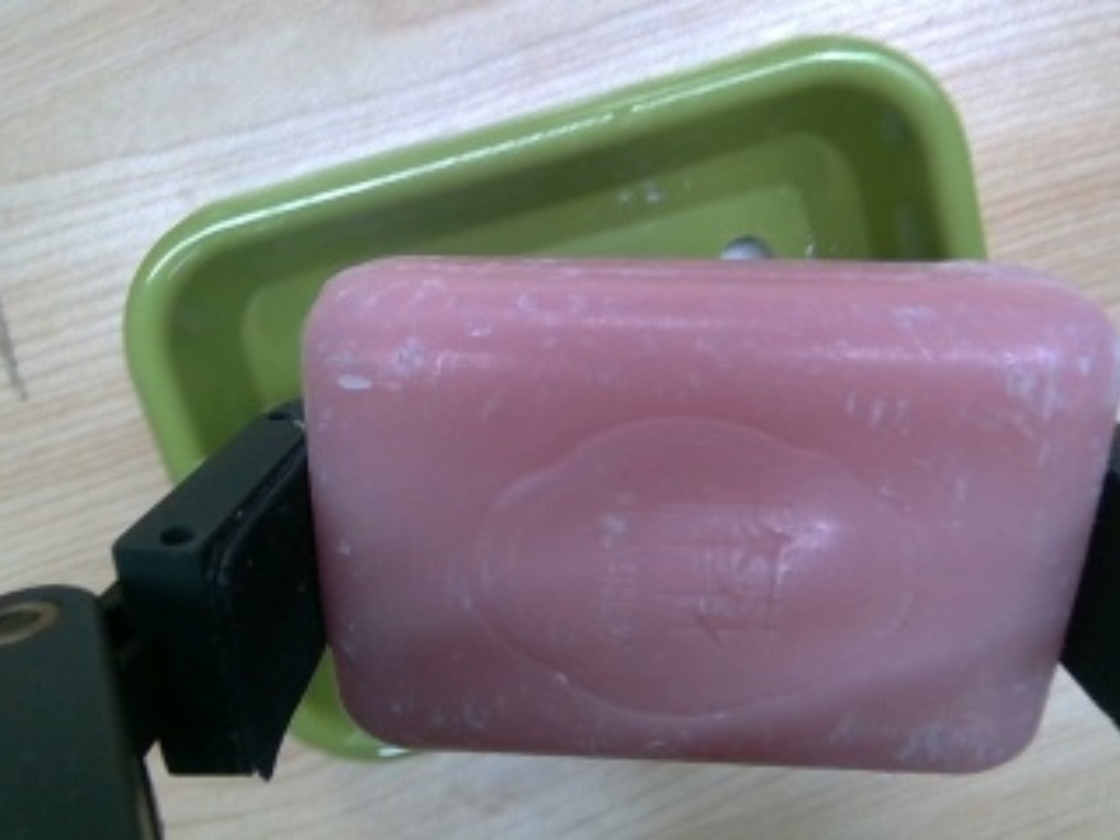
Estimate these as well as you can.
Query: What gripper opening do I need for the pink soap bar?
Result: About 1.9 inches
Query: I'd like the real length of the pink soap bar, please.
Result: About 2.9 inches
Query: which is deeper the pink soap bar or the green soap dish
Result: The green soap dish
